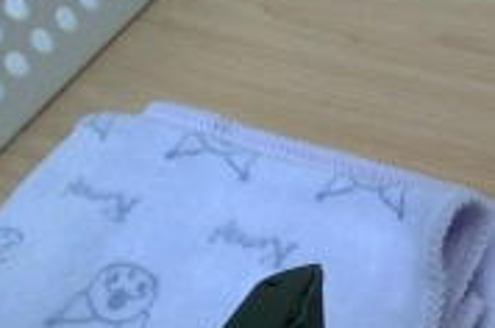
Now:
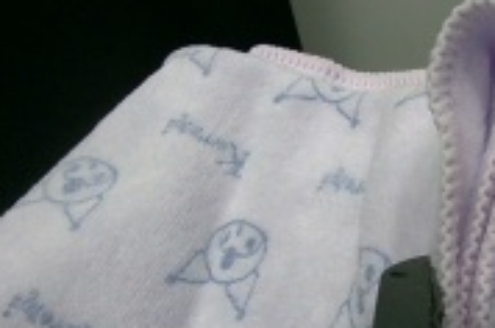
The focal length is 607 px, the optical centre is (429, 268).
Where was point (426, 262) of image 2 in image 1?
moved
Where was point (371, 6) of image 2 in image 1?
out of view
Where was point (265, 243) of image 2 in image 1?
moved
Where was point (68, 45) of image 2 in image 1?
out of view
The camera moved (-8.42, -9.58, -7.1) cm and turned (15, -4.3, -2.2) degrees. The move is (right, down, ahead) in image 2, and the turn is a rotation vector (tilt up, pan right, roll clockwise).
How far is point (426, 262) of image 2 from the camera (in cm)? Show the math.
In image 1: it moved, so can't triangulate
Depth by eye ≈ 9.9 cm
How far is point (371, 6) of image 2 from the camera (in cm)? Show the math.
In image 1: out of view, so can't triangulate
Depth by eye ≈ 150.2 cm
